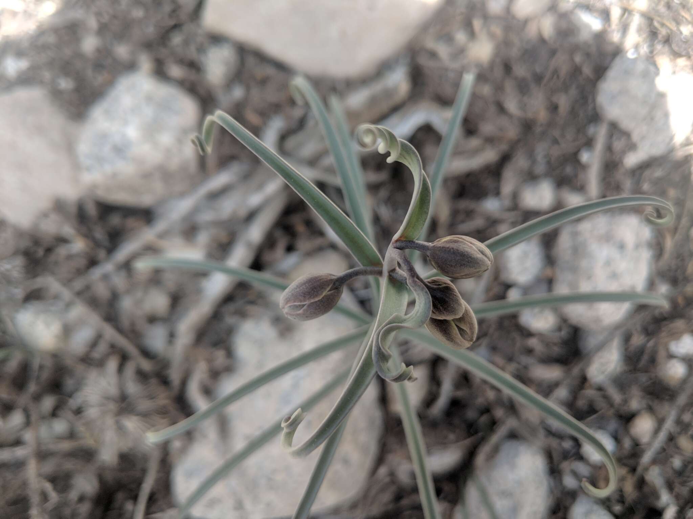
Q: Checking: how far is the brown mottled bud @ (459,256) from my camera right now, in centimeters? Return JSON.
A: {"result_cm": 11.0}
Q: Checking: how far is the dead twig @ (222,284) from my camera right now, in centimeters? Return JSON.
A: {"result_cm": 21.1}
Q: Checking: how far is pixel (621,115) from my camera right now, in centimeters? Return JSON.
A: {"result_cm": 19.0}
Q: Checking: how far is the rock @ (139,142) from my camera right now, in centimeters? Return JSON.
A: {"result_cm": 21.0}
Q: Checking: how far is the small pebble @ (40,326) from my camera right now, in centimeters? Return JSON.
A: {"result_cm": 21.1}
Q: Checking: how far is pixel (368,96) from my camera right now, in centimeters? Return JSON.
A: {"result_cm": 22.0}
